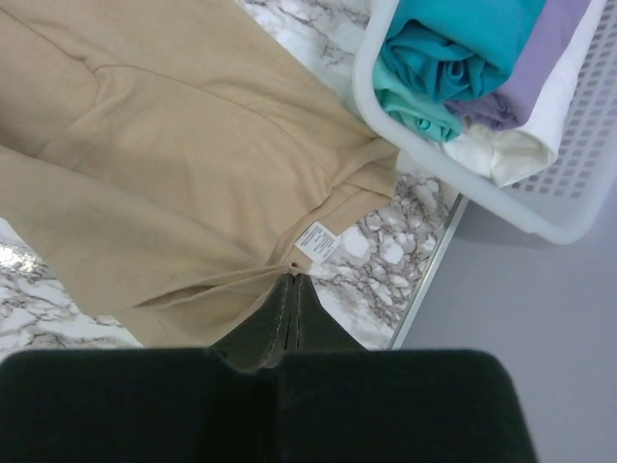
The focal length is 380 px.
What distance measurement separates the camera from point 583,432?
280mm

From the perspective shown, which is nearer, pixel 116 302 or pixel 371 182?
pixel 116 302

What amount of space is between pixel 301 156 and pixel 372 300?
162 millimetres

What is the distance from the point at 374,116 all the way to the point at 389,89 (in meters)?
0.057

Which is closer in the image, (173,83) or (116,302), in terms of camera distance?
(116,302)

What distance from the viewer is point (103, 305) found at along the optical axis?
0.872 ft

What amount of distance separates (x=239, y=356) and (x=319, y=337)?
0.79 inches

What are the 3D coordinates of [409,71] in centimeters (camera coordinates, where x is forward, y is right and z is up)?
(27.8, 7.3, 11.9)

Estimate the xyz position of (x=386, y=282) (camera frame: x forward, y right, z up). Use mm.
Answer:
(388, 77, -50)

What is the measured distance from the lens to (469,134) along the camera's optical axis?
374mm

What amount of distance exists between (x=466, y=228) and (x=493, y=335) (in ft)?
0.429

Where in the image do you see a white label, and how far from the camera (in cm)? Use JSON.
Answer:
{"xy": [317, 242], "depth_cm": 34.6}

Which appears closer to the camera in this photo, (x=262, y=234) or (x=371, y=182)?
(x=262, y=234)

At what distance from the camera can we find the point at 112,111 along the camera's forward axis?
278mm

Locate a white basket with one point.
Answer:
(423,169)

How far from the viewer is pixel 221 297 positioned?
0.838 feet

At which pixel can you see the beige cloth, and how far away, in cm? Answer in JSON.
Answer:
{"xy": [174, 164], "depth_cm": 29.8}

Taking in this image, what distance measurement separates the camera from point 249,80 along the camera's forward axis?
0.303 meters

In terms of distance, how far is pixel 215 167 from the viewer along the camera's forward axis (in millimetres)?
310

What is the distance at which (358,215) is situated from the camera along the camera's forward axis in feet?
1.200
